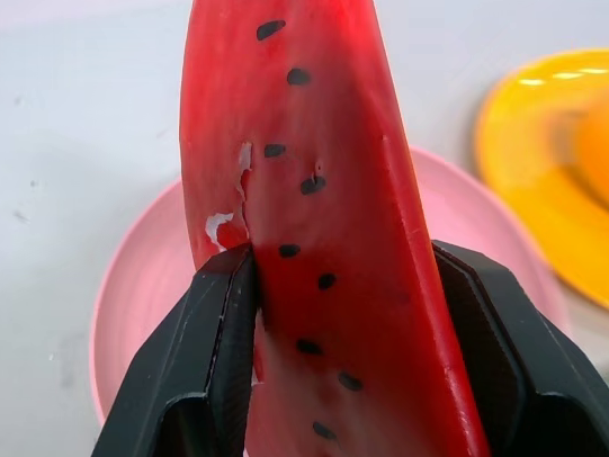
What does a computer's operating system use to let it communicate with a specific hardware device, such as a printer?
A device driver
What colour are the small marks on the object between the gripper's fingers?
The small marks are black.
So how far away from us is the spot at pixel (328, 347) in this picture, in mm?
82 mm
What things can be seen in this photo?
Toy watermelon slice, two plates, orange object, gripper fingers
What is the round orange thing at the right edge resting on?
It is resting on a yellow plate.
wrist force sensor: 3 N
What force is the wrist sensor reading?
The wrist force sensor reads 3 N.
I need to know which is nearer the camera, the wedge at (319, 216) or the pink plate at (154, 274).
the wedge
